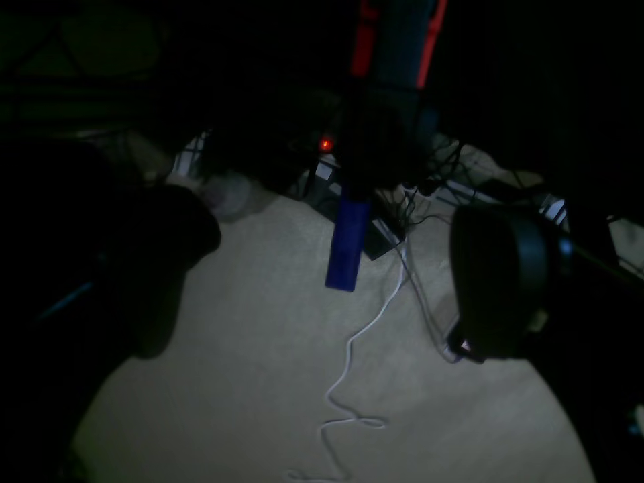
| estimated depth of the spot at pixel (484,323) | 8.0 cm |
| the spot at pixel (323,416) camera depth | 118.4 cm |
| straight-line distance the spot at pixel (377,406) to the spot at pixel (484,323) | 117.8 cm |
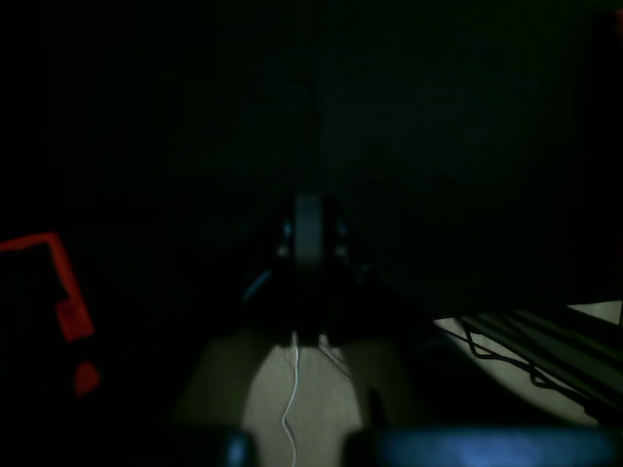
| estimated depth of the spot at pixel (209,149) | 18.0 cm |
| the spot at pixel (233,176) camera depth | 18.4 cm |
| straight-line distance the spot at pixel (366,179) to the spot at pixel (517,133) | 9.9 cm |
